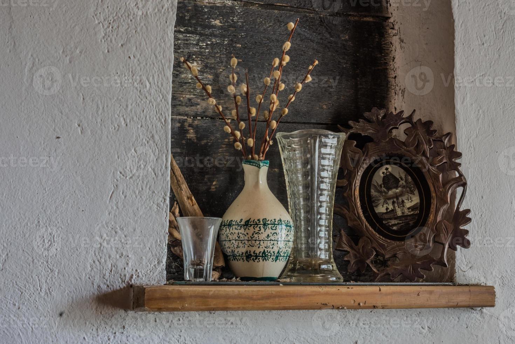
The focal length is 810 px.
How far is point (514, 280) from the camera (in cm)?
146.0
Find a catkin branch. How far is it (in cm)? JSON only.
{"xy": [210, 96], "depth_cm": 140.5}
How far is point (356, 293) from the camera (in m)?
1.291
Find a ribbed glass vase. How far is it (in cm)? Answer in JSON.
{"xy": [311, 202], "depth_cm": 136.9}
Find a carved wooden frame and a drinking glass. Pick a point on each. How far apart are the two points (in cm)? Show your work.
Carved wooden frame: pixel (441, 197), depth ≈ 145.1 cm
Drinking glass: pixel (198, 246), depth ≈ 129.6 cm
Gap in the image plane ≈ 42.7 cm
Depth gap = 145.1 - 129.6 = 15.5 cm
Straight-line distance = √(gap in the image plane² + depth gap²) = √(42.7² + 15.5²) = 45.4 cm
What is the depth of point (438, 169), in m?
1.464
